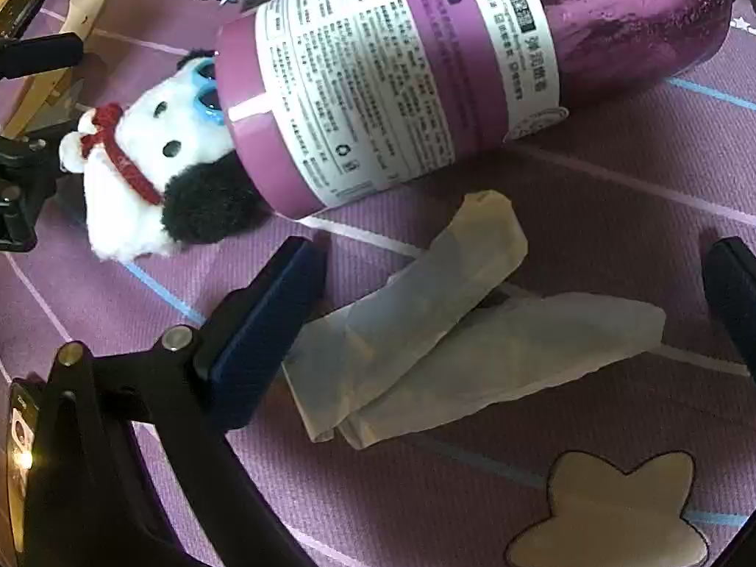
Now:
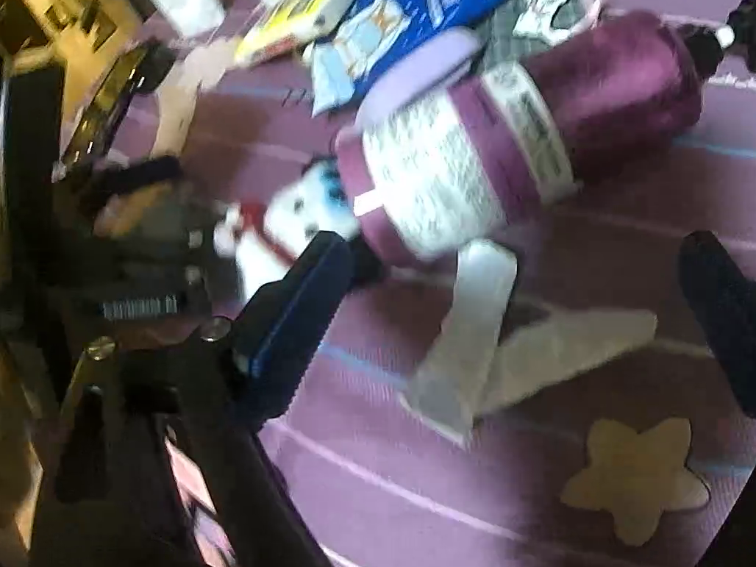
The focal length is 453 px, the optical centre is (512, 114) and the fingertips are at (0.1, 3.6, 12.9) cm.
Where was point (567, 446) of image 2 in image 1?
[522, 488]
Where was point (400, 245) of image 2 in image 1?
[291, 175]
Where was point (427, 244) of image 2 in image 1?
[333, 179]
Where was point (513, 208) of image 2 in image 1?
[467, 135]
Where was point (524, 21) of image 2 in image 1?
out of view
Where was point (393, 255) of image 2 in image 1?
[280, 190]
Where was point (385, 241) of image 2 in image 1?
[269, 167]
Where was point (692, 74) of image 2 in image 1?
out of view
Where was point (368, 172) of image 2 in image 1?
[256, 64]
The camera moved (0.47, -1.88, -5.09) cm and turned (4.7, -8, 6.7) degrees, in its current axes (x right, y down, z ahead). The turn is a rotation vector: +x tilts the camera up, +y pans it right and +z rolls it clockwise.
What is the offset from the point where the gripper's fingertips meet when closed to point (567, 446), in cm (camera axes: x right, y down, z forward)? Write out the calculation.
In image 1: (522, 488)
Lens distortion: noticeable, but triangulation still works here
Without the rotation = (522, 488) rotated by (-4.7, 8, -6.7) degrees = (640, 556)
Shift in y = 556 - 446 = 110 px
Pixels from centre = 556 - 114 = 442 px
Depth = (focal length * move down - pixels from centre * move ahead) / shift = (453 * (-1.88) - 442 * (-5.09)) / 110 = (-851.64 - (-2249.78)) / 110 = 1398.14 / 110 = 12.7 cm
Right of the camera: about 1.9 cm
Down from the camera: about 11.7 cm
From the fingertips = (right, down, depth) - fingertips = (1.9, 11.7, 12.7) - (0.1, 3.6, 12.9) = (1.8, 8.1, -0.2) cm
Between the fingers? no
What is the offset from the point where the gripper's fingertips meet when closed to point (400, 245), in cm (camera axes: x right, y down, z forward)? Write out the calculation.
In image 1: (291, 175)
Lens distortion: too large to triangulate
Estimated depth: about 14.2 cm
Right of the camera: about -3.7 cm
Down from the camera: about 4.3 cm
From the fingertips = (right, down, depth) - fingertips = (-3.7, 4.3, 14.2) - (0.1, 3.6, 12.9) = (-3.8, 0.7, 1.3) cm
Between the fingers? maybe
